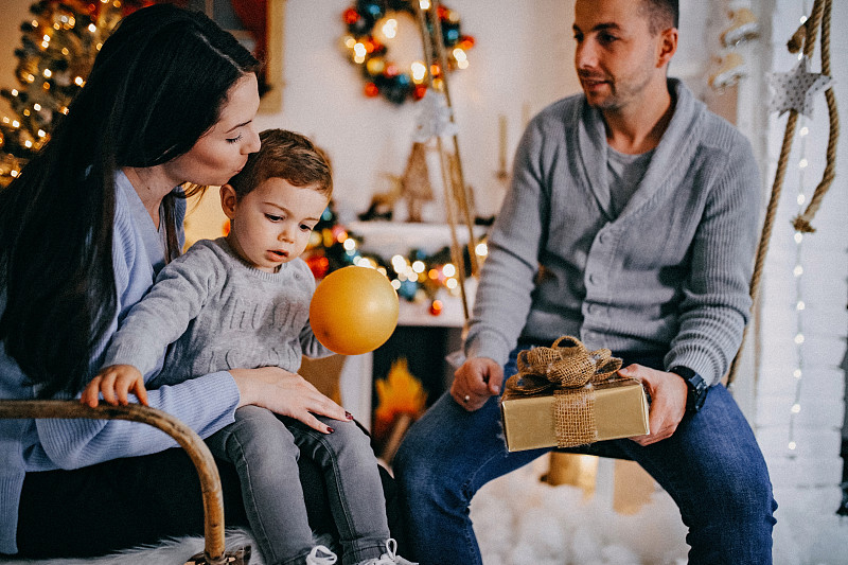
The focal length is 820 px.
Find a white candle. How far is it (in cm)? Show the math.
Pixel: (502, 143)
Edge pixels: (502, 115), (502, 170)
Size in pixels = 170 − 115 = 55 px
Actual size ≈ 19.9 cm
Distance = focal length × actual size / size in pixels = 820 × 19.9 / 55 = 296.7 cm
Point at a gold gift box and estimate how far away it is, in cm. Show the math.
Pixel: (607, 415)
Edge pixels: (504, 424), (647, 406)
Size in pixels = √((647 − 504)² + (424 − 406)²) = 144 px
Actual size ≈ 21.4 cm
Distance = focal length × actual size / size in pixels = 820 × 21.4 / 144 = 121.9 cm
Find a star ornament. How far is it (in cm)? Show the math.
Pixel: (796, 89)
Edge pixels: (769, 104), (825, 74)
Size in pixels = √((825 − 769)² + (104 − 74)²) = 64 px
Actual size ≈ 12.4 cm
Distance = focal length × actual size / size in pixels = 820 × 12.4 / 64 = 158.9 cm
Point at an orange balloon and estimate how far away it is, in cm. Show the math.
Pixel: (354, 311)
Edge pixels: (320, 341), (387, 278)
Size in pixels = √((387 − 320)² + (341 − 278)²) = 92 px
Actual size ≈ 13.4 cm
Distance = focal length × actual size / size in pixels = 820 × 13.4 / 92 = 119.4 cm
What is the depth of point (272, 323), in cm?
128.4
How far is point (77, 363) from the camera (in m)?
1.127
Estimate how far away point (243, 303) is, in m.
1.242
